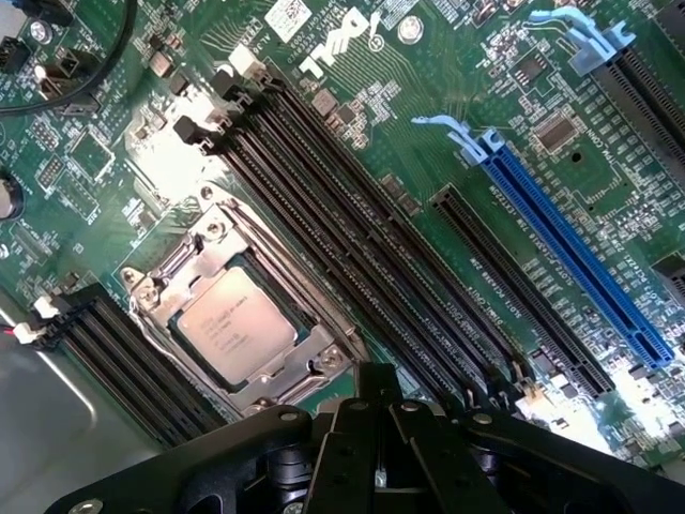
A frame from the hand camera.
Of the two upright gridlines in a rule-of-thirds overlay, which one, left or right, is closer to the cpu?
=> left
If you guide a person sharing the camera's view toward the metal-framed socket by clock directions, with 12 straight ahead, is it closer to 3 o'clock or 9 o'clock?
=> 9 o'clock
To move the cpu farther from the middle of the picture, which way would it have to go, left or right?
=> left
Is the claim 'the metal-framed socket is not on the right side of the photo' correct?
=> yes
